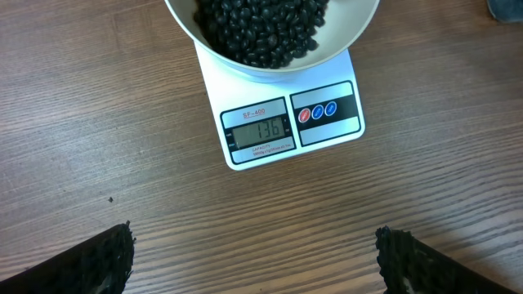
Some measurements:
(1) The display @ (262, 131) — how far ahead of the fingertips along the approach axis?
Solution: 18.0 cm more.
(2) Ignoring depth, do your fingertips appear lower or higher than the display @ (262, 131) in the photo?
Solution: In the photo, the fingertips appear lower than the display @ (262, 131).
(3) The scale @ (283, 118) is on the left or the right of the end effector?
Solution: The scale @ (283, 118)? right.
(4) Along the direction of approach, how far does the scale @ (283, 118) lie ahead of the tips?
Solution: Estimated 18.7 cm.
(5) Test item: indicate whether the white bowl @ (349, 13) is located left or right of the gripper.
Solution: It's right for the white bowl @ (349, 13).
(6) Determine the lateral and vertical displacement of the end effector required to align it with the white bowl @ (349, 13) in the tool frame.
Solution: Shift 7.3 cm right and 7.6 cm up.
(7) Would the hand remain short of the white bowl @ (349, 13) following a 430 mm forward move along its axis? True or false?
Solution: false
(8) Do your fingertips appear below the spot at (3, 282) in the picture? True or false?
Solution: False.
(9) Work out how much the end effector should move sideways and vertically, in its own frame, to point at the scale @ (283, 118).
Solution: It's 2.2 cm right and 2.0 cm down in the gripper's frame.
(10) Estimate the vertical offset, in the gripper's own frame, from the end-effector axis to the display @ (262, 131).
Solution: Move 3.2 cm down.
